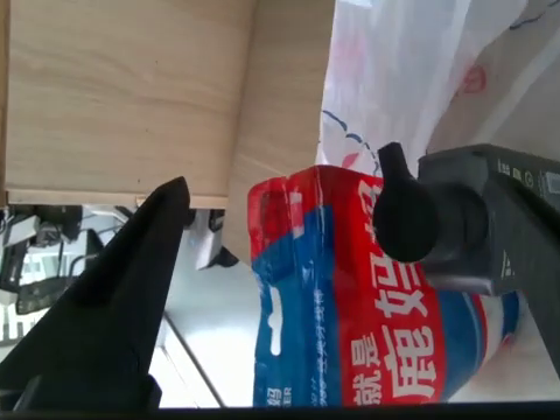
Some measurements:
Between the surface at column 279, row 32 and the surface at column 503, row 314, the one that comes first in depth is the surface at column 503, row 314.
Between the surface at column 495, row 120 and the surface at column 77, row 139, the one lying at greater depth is the surface at column 77, row 139.
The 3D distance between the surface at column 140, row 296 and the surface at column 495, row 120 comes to 0.231 metres.
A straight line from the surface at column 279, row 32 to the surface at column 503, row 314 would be 0.371 metres long.
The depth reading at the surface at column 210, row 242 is 1.714 metres.
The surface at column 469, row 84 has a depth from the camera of 0.239 metres.
